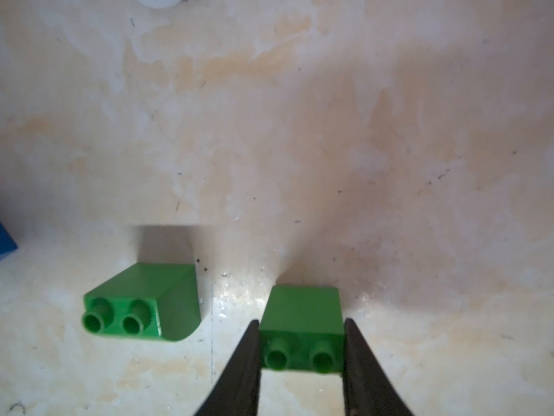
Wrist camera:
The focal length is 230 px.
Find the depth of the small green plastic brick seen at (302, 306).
about 9.7 centimeters
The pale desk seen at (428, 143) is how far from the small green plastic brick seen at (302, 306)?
about 8.2 centimeters
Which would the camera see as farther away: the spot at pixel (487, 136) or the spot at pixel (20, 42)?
the spot at pixel (20, 42)
